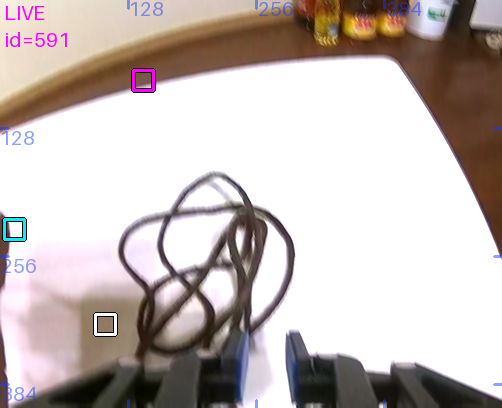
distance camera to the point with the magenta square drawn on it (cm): 140.1
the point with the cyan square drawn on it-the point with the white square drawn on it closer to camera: point with the white square drawn on it
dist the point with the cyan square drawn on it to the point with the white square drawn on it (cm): 12.4
